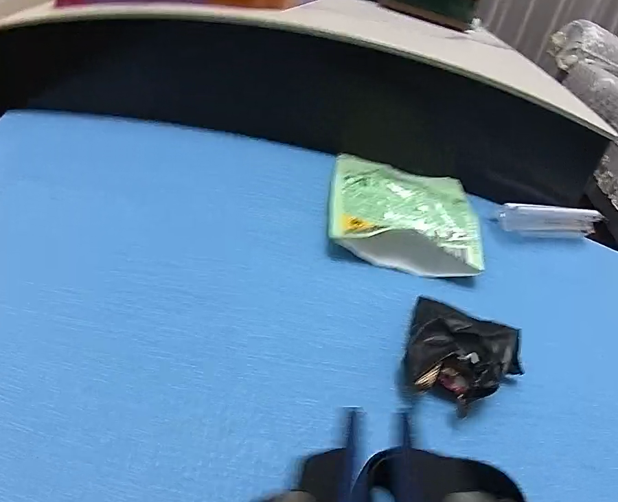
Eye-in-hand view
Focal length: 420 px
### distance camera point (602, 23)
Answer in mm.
Around 1550 mm

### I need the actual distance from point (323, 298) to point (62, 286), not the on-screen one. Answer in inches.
Around 5.4 in

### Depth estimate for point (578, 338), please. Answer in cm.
Around 22.1 cm

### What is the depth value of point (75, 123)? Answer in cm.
Around 32.3 cm

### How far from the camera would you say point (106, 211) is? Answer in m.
Around 0.240 m

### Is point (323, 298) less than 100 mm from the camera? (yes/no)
No

